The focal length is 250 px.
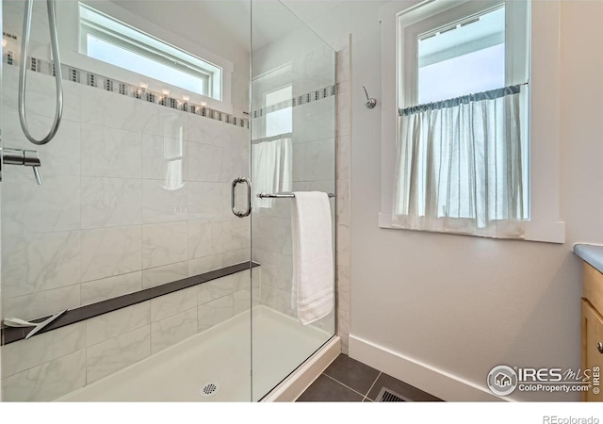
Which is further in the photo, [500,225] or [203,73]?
[203,73]

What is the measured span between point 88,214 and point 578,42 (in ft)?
7.73

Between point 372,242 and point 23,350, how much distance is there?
68.2 inches

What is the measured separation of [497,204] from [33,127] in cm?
216

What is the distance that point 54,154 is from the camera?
1.23 m

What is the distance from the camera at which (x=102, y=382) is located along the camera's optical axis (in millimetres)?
1265

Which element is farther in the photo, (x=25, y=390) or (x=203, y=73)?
(x=203, y=73)

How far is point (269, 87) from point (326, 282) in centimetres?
122

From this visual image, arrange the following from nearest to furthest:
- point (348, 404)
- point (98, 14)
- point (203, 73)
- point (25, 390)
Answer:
1. point (348, 404)
2. point (25, 390)
3. point (98, 14)
4. point (203, 73)

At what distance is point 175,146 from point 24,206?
78cm

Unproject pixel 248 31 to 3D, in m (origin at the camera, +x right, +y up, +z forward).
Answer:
(-0.33, 1.11, 1.56)

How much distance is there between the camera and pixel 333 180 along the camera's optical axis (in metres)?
1.66

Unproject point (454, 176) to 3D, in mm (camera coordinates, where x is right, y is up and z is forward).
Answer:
(748, 173, 1233)

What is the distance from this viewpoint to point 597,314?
2.85 ft

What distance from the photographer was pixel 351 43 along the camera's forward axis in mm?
1579

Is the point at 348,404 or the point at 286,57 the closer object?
the point at 348,404

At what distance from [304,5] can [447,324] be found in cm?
209

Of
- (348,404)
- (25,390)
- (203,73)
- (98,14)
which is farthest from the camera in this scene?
(203,73)

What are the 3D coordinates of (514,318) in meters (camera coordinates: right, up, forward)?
(0.97, -0.49, 1.14)

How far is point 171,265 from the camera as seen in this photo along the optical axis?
1.66m

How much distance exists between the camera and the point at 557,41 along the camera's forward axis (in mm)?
1022

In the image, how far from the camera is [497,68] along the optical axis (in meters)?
1.16

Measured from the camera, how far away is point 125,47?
1470 mm
